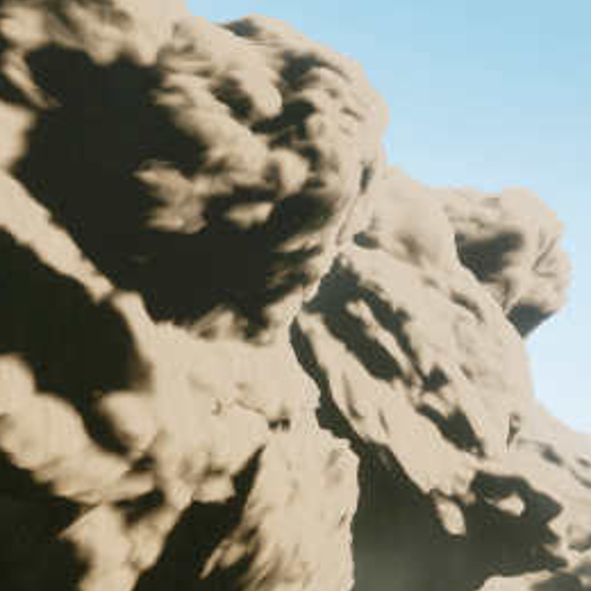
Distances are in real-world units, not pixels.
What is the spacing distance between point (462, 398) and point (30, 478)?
3617 cm

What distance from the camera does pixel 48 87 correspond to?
3596 centimetres

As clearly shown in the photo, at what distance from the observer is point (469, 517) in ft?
166

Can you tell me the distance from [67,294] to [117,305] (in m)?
2.04

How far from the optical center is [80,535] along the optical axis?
27719 millimetres

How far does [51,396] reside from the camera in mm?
30125

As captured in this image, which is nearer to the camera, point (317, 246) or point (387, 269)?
point (317, 246)

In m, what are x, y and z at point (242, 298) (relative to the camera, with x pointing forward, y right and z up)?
(36.66, -2.54, -0.25)

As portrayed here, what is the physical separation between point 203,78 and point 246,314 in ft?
39.8

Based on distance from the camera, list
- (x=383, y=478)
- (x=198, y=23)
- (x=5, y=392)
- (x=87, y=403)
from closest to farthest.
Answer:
(x=5, y=392)
(x=87, y=403)
(x=198, y=23)
(x=383, y=478)

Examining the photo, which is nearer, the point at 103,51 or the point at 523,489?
the point at 103,51

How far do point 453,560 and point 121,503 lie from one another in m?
30.8

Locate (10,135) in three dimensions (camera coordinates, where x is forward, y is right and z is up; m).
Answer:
(34.12, -12.61, 7.07)

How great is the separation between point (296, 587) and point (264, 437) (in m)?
7.64

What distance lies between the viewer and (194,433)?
102 feet

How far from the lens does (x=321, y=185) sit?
3681cm

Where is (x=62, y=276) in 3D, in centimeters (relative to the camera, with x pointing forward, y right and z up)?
(3092, -945, 71)

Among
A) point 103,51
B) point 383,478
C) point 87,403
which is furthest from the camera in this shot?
point 383,478

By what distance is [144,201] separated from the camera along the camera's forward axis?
33.0 meters

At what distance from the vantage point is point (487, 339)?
6169 cm

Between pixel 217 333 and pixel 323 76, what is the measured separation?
593 inches

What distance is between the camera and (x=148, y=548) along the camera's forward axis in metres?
29.3
